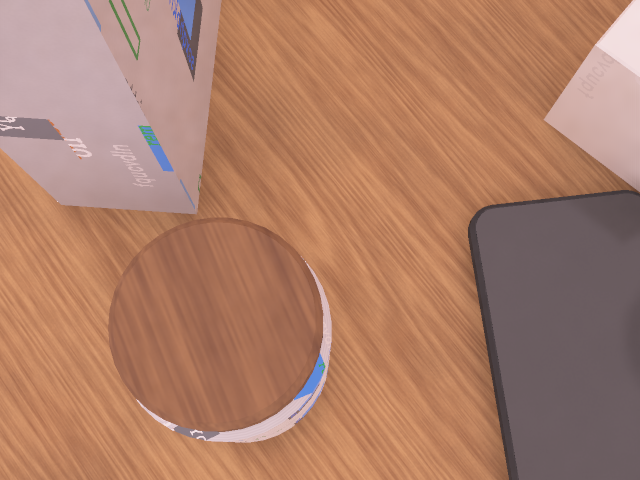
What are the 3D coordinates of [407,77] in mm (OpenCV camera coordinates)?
(36, -67, 330)

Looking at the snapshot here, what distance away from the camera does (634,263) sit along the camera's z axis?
0.991ft

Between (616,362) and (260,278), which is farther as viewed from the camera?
(616,362)

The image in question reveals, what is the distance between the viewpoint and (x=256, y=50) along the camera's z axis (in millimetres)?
333

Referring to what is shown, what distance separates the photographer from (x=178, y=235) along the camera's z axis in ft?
0.71

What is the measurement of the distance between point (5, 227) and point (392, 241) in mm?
152

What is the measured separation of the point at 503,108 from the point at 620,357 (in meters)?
0.11

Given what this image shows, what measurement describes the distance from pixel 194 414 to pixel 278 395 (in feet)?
0.07

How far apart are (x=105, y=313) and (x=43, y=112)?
0.10 meters

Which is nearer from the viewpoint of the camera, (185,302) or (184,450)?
(185,302)

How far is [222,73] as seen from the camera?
1.085 feet

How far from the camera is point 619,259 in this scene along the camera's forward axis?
30.3 cm

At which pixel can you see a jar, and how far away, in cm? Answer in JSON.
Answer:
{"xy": [221, 331], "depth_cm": 20.9}

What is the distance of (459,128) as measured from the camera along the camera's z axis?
12.78 inches

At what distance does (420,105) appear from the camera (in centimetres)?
32.7

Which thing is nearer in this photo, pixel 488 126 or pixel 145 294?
pixel 145 294

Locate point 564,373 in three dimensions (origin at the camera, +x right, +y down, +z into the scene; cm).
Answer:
(8.9, 4.9, 29.2)

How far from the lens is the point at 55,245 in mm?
312
